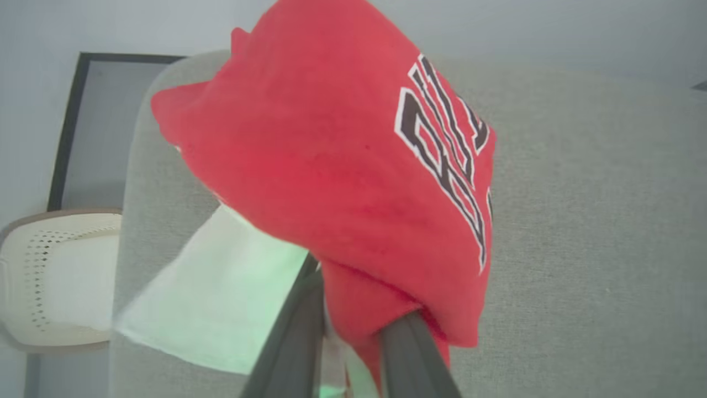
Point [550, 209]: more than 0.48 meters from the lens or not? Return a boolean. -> false
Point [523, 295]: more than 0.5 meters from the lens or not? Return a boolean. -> false
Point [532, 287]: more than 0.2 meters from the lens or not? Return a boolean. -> true
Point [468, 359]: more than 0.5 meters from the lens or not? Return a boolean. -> false
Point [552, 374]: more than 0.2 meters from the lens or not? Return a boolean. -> true
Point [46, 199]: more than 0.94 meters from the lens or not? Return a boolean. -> false
